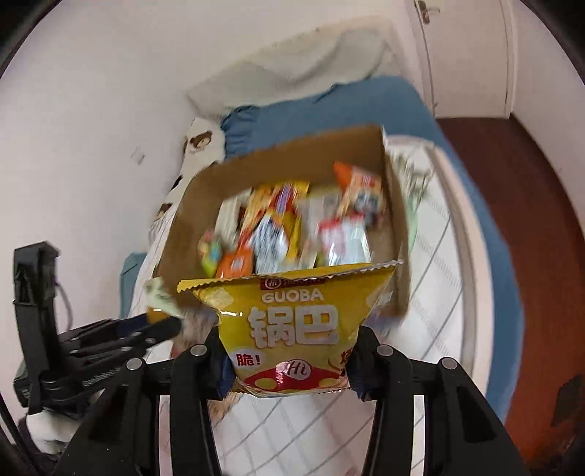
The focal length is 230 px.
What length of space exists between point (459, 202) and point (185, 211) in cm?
41.2

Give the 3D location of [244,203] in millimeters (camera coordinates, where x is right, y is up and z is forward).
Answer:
(-73, 70, 361)

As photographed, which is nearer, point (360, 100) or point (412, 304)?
point (412, 304)

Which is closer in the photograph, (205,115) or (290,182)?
(290,182)

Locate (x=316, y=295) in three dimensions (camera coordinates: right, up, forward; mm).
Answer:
(10, -18, 81)

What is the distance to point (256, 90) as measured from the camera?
1.135m

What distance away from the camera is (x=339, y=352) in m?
0.079

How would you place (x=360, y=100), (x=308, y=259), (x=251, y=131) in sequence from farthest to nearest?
(x=251, y=131) → (x=360, y=100) → (x=308, y=259)

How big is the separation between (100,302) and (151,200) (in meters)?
0.573

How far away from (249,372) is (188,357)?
0.025 m

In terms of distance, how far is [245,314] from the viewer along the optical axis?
82mm

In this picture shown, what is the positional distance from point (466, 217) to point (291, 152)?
24.7cm

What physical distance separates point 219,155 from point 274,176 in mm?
948

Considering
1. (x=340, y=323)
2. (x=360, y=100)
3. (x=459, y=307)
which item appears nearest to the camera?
(x=340, y=323)

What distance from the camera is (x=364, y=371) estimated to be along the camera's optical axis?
0.070 m

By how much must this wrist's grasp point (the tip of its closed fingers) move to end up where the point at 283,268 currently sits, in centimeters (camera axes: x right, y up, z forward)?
(-0.8, 0.7, 15.7)

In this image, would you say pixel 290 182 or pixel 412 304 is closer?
pixel 412 304

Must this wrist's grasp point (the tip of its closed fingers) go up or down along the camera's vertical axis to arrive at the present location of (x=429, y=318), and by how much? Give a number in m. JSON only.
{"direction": "down", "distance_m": 0.038}

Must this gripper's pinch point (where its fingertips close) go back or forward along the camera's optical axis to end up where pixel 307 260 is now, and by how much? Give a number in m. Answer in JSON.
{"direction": "forward", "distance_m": 0.147}

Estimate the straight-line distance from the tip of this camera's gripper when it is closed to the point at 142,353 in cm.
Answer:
11.9

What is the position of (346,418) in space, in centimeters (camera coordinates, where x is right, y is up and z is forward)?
(6.4, -19.1, 19.1)

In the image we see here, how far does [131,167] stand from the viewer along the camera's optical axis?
0.881 m

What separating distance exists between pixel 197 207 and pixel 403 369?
1.234 ft

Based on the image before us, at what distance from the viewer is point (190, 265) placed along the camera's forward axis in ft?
1.124

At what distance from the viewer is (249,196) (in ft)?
1.168

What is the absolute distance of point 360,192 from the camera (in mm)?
262

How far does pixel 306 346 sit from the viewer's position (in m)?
0.079
